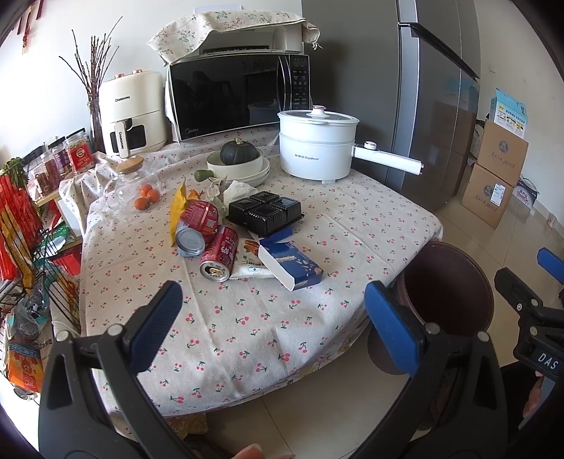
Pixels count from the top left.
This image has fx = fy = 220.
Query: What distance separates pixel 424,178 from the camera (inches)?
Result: The camera is 26.7 inches from pixel 424,178.
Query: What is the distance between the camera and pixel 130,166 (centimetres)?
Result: The camera is 44.4 centimetres from pixel 130,166.
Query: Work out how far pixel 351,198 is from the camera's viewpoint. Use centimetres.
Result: About 51.1 centimetres.
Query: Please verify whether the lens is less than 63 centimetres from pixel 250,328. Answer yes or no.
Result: yes
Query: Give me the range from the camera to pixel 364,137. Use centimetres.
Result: The camera is 70.3 centimetres from pixel 364,137.
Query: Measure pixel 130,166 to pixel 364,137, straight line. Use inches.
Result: Around 29.8 inches.
